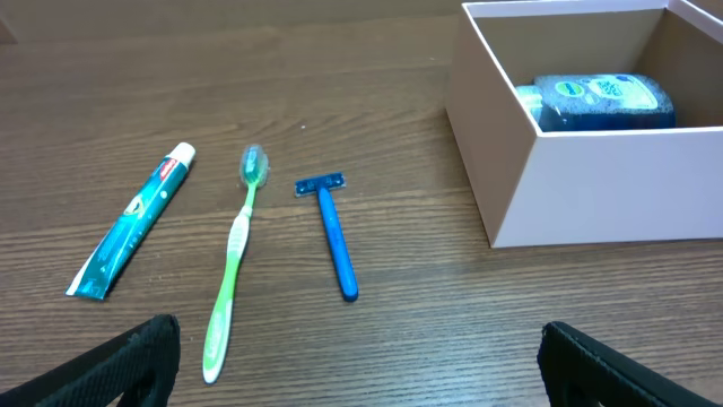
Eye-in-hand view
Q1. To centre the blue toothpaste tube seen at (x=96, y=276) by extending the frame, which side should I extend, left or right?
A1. left

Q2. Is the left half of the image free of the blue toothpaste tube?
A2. no

